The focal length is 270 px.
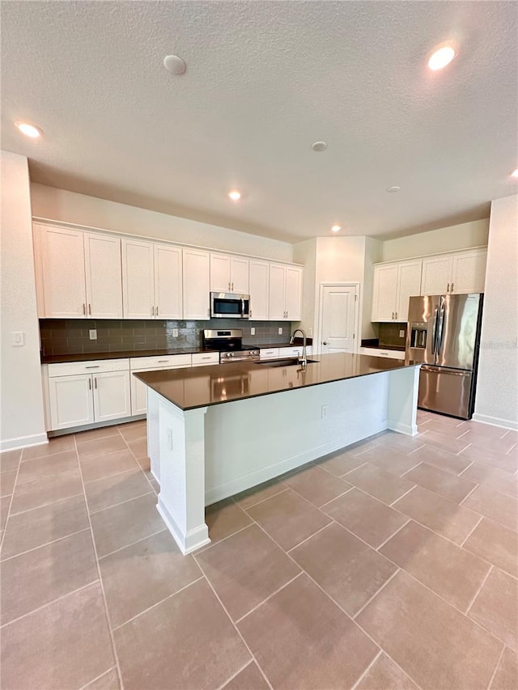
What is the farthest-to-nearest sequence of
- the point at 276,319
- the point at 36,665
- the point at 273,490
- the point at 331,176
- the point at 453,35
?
the point at 276,319 → the point at 331,176 → the point at 273,490 → the point at 453,35 → the point at 36,665

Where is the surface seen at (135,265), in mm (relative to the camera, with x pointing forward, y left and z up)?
(3676, 1653, 1062)

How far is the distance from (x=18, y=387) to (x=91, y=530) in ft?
6.16

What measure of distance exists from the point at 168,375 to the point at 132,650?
1487 mm

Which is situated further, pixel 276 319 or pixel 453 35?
pixel 276 319

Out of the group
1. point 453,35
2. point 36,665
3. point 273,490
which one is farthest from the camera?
point 273,490

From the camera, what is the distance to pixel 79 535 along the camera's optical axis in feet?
5.69

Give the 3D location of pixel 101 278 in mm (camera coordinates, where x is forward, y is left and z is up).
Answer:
(3447, 1977, 833)

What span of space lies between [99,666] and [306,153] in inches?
139

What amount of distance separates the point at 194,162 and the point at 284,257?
10.3 feet

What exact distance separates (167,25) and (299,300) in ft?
14.3

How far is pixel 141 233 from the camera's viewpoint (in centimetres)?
402

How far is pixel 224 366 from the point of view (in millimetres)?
2633

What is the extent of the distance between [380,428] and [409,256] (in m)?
3.40

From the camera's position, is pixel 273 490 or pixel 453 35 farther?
pixel 273 490

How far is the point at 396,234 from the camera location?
5043 millimetres

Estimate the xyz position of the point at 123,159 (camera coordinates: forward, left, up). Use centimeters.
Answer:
(270, 133, 182)

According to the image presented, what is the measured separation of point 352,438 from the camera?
9.89 feet

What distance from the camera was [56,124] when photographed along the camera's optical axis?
2.22 m

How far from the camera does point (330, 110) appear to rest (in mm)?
2016

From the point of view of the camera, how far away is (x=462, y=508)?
202cm

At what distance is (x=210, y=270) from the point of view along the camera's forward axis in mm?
4352
